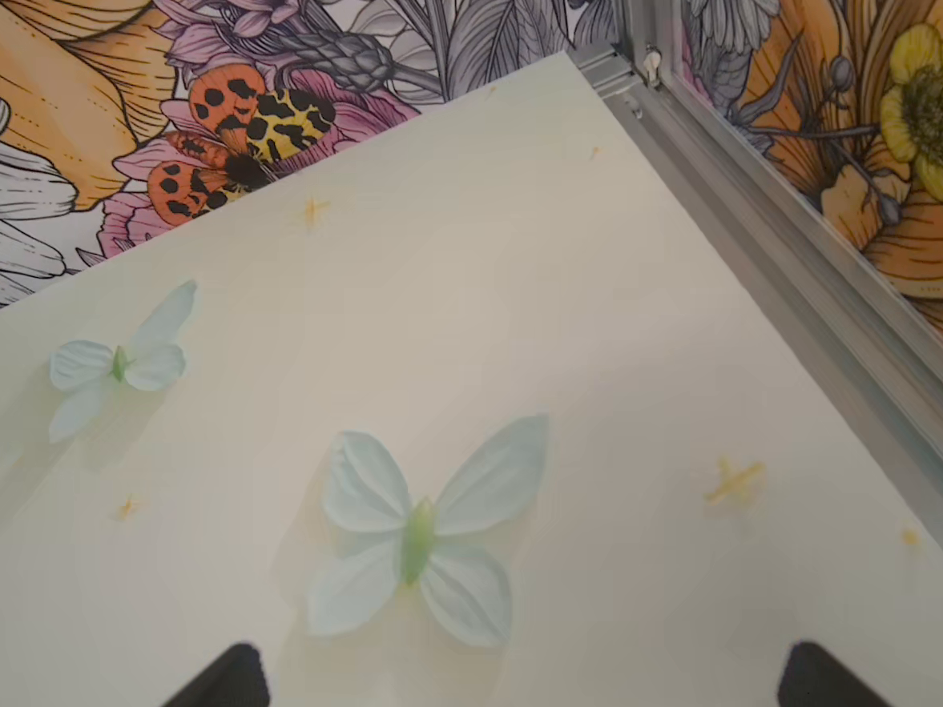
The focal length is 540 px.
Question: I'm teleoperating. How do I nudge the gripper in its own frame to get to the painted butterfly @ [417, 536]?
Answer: 4.6 cm left, then 7.7 cm down, then 10.2 cm forward

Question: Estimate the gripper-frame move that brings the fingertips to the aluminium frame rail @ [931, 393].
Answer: 16.7 cm right, then 2.9 cm down, then 13.0 cm forward

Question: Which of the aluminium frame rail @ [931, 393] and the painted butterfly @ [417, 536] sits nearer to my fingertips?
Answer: the painted butterfly

